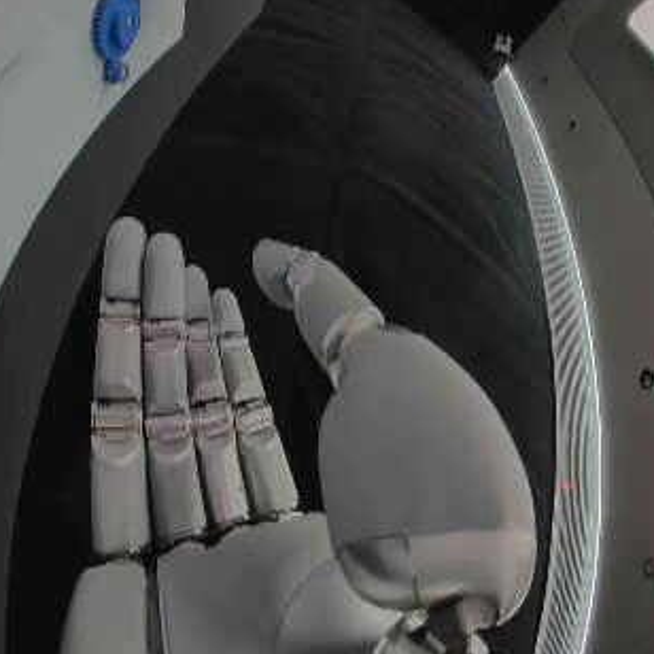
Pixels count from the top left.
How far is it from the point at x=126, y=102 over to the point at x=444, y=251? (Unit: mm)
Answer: Just about 1119 mm.
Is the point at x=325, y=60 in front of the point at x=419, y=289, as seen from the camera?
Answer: no
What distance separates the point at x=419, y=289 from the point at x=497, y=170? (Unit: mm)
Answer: Roughly 1347 mm in a straight line.
